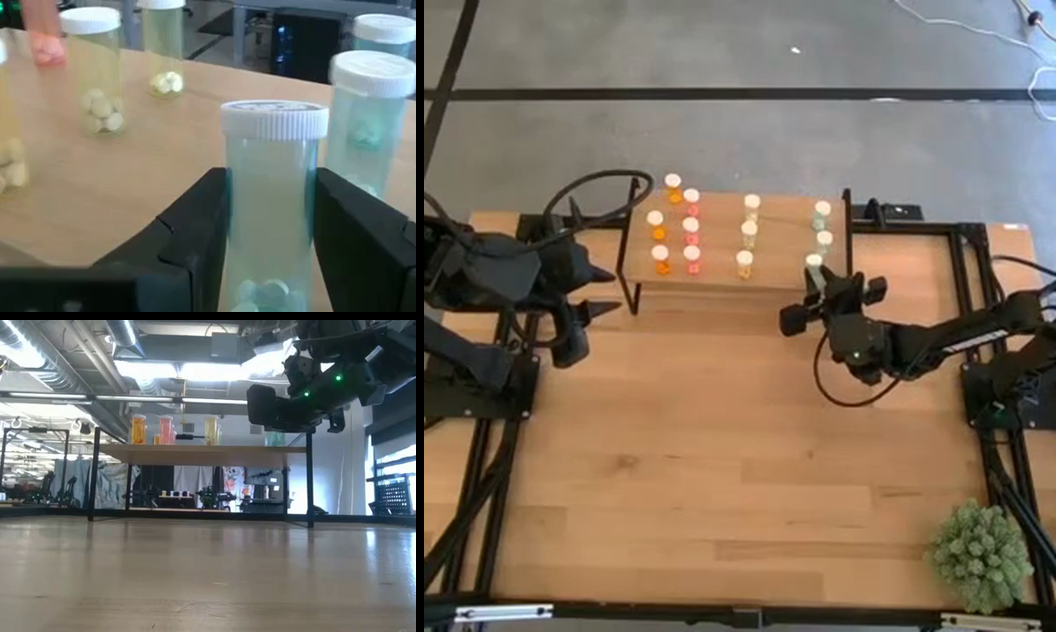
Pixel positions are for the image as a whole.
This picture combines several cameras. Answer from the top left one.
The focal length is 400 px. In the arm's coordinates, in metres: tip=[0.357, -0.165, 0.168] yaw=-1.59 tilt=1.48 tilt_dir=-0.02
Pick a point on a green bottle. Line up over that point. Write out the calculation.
Green bottle: pixel (271, 214)
Spot straight below the gripper: (265, 186)
Offset right in the picture ≈ 0.000 m
Offset up in the picture ≈ -0.013 m
Picture right, in the arm's axes = (cos(yaw), sin(yaw)) = (cos(-1.59), sin(-1.59)) = (-0.019, -1.000)
Picture up, in the arm's axes = (-sin(yaw), cos(yaw)) = (1.000, -0.019)
Move = offset right × picture right + offset up × picture up = 0.000 × (-0.019, -1.000) + (-0.013) × (1.000, -0.019) = (-0.013, 0.000) m
Goal = tip + move = (0.357, -0.165) + (-0.013, 0.000) = (0.344, -0.165) m
Distance to move = √((-0.013)² + 0.000²) = 0.013 m
Lined up before the move (within 0.02 m)? 0.013 < 0.02, so yes
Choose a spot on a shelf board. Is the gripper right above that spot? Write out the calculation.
Shelf board: pixel (131, 178)
Spot straight below the gripper: (265, 186)
Offset right in the picture ≈ -0.054 m
Offset up in the picture ≈ 0.055 m
Picture right, in the arm's axes = (cos(yaw), sin(yaw)) = (cos(-1.59), sin(-1.59)) = (-0.019, -1.000)
Picture up, in the arm's axes = (-sin(yaw), cos(yaw)) = (1.000, -0.019)
Move = offset right × picture right + offset up × picture up = -0.054 × (-0.019, -1.000) + 0.055 × (1.000, -0.019) = (0.056, 0.053) m
Goal = tip + move = (0.357, -0.165) + (0.056, 0.053) = (0.413, -0.112) m
Distance to move = √(0.056² + 0.053²) = 0.077 m
Lined up (within 0.02 m)? 0.077 ≥ 0.02, so no
